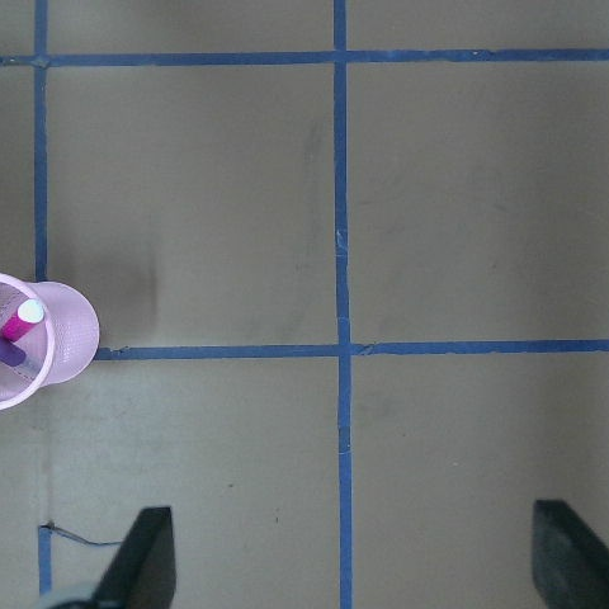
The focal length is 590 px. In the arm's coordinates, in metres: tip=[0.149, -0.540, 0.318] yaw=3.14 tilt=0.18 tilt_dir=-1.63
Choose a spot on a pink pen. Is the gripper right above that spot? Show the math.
Pink pen: pixel (28, 316)
Going straight down, the gripper lands at: (318, 401)
Error right in the picture ≈ -0.181 m
Error up in the picture ≈ 0.068 m
Picture right, in the arm's axes = (cos(yaw), sin(yaw)) = (cos(3.14), sin(3.14)) = (-1.000, 0.002)
Picture up, in the arm's axes = (-sin(yaw), cos(yaw)) = (-0.002, -1.000)
Move = error right * picture right + error up * picture up = -0.181 * (-1.000, 0.002) + 0.068 * (-0.002, -1.000) = (0.181, -0.068) m
New position = tip + move = (0.149, -0.540) + (0.181, -0.068) = (0.330, -0.608) m
Distance to move = sqrt(0.181^2 + (-0.068)^2) = 0.193 m
Lined up (within 0.02 m)? 0.193 >= 0.02, so no
